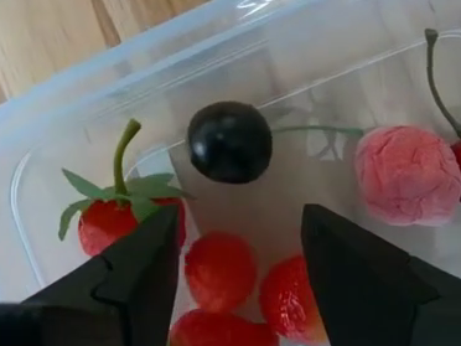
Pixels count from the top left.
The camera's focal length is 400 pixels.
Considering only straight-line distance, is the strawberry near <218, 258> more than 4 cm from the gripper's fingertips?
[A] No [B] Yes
A
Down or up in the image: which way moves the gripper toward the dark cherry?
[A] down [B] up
B
